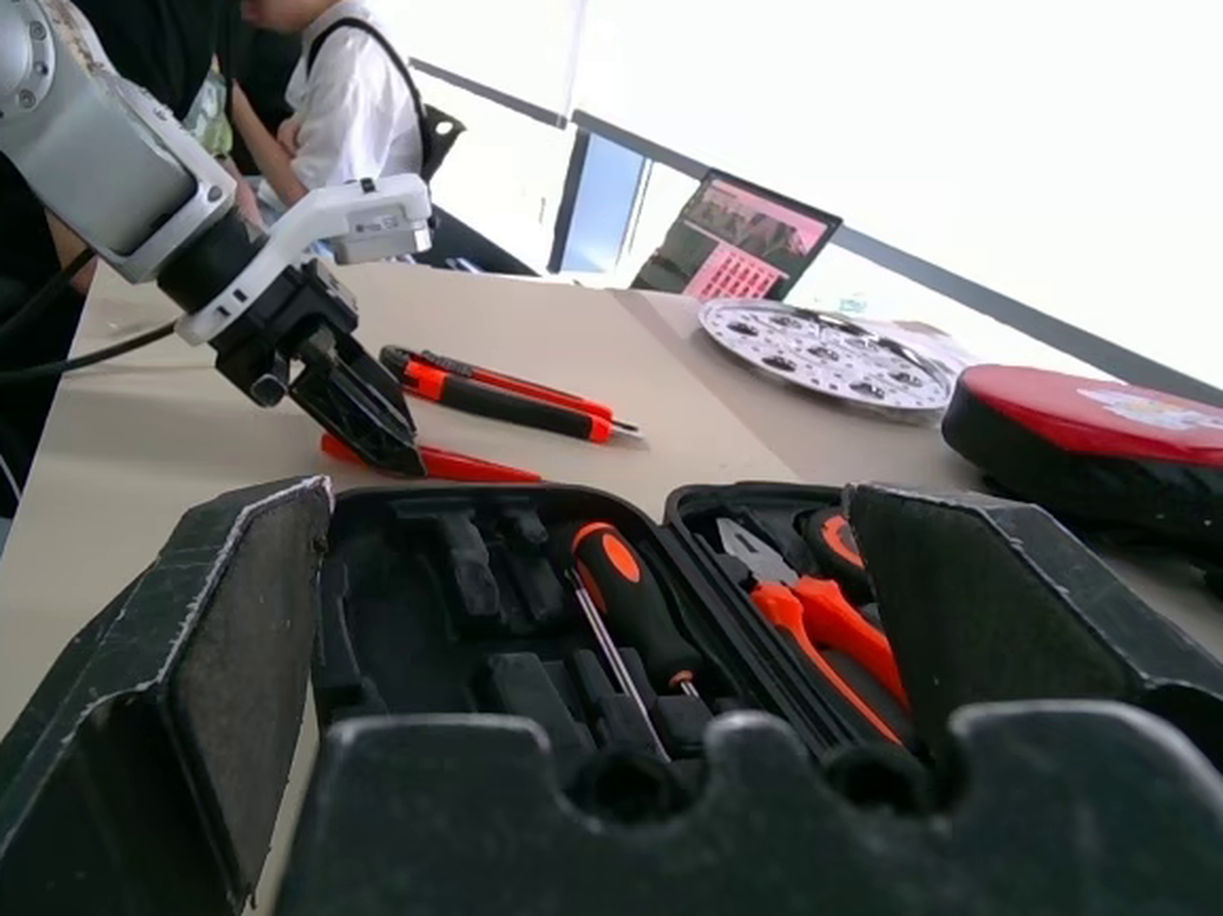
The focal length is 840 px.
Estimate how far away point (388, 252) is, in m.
0.350
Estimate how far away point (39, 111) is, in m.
0.287
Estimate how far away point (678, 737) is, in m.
0.248
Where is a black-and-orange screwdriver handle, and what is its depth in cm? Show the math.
Location: (623, 589)
Edge pixels: (607, 623), (662, 591)
Apparent span = sqrt((662 - 607)^2 + (623 - 591)^2) = 64 px
Physical span: about 2.4 cm
Depth = focal length * physical span / apparent span = 840 * 2.4 / 64 = 31.5 cm
